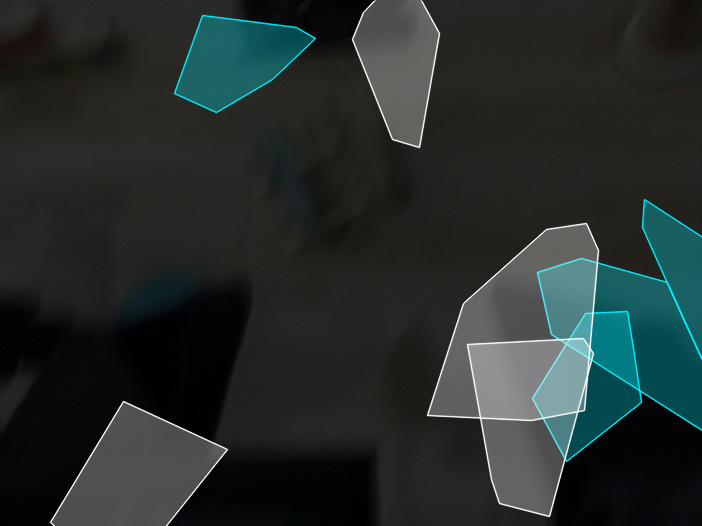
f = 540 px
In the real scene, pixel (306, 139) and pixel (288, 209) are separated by 71 millimeters, point to point.
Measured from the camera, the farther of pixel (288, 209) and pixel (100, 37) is pixel (100, 37).
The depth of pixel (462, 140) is 524 millimeters.
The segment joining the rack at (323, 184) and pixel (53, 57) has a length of 344 millimeters.
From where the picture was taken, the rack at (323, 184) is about 534 millimeters away.
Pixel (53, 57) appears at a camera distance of 598 millimeters.
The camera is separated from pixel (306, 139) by 502 millimeters.
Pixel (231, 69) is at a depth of 586 millimeters.
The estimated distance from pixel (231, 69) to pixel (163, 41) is 95 millimeters.
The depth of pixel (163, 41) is 609 millimeters.
